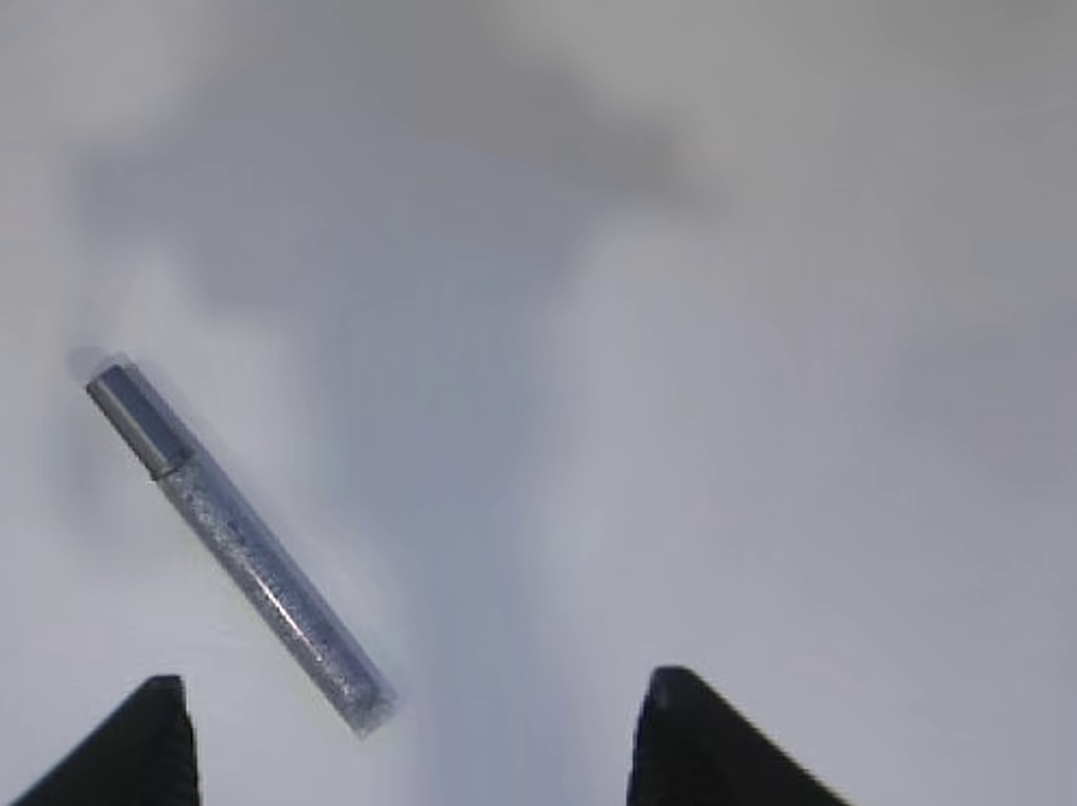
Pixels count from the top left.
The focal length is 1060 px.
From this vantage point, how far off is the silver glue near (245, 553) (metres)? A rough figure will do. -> about 0.30 metres
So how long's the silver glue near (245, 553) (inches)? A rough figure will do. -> about 5 inches
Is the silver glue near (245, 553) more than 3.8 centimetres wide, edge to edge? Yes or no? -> no
